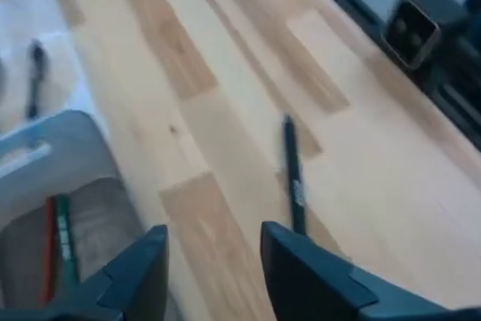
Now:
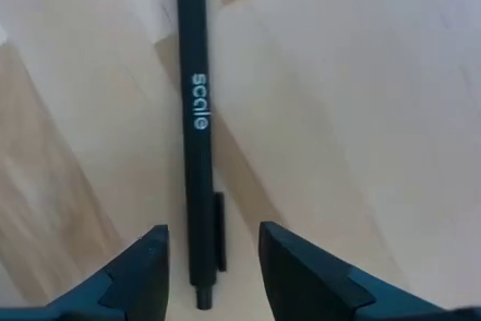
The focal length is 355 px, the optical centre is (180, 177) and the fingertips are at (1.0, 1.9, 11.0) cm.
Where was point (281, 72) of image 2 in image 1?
[343, 198]
